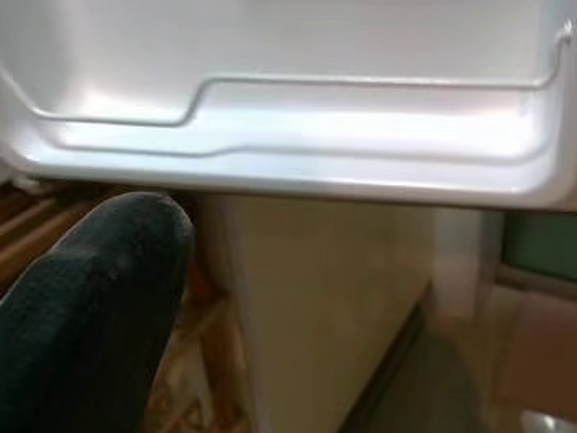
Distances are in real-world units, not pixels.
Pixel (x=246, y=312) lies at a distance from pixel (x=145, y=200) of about 59.1 cm.
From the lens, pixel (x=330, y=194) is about 34.7 cm away.
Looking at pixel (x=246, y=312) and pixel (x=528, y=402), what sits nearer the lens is pixel (x=246, y=312).
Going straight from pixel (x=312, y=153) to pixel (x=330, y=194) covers 3.0 cm.
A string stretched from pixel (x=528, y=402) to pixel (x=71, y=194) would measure 81.4 cm.
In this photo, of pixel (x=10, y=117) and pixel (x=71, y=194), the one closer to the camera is pixel (x=10, y=117).
